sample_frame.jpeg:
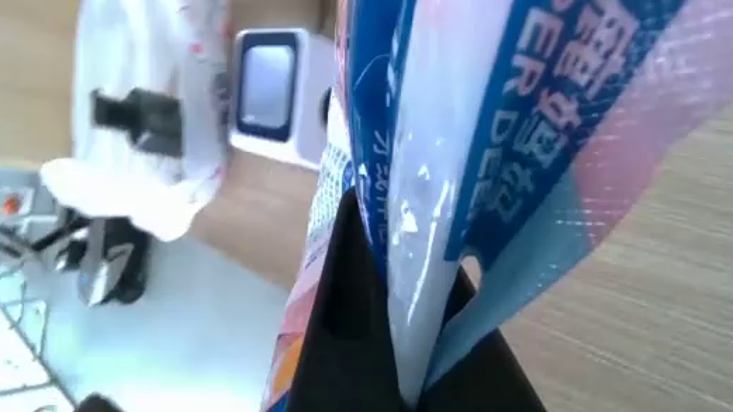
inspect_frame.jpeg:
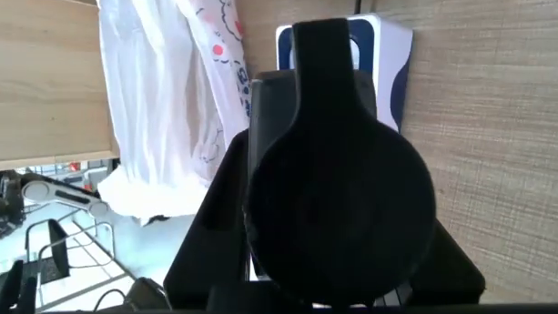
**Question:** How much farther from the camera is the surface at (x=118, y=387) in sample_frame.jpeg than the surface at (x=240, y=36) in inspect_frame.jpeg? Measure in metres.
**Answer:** 1.701 m

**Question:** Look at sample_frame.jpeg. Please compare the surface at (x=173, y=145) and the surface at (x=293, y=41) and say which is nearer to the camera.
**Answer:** The surface at (x=293, y=41)

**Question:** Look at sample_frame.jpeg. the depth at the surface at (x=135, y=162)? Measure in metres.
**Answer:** Roughly 0.530 m

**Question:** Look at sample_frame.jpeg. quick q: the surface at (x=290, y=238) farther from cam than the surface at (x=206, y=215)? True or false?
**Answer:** False

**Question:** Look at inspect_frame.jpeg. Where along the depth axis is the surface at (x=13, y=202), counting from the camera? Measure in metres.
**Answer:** Roughly 1.281 m

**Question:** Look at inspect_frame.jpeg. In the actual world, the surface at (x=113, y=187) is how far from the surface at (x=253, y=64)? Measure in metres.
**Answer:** Roughly 0.232 m

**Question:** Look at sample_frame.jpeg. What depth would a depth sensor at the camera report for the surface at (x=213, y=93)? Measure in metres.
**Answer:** Roughly 0.489 m

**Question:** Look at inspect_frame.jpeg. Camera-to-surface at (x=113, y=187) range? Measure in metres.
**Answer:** Roughly 0.367 m

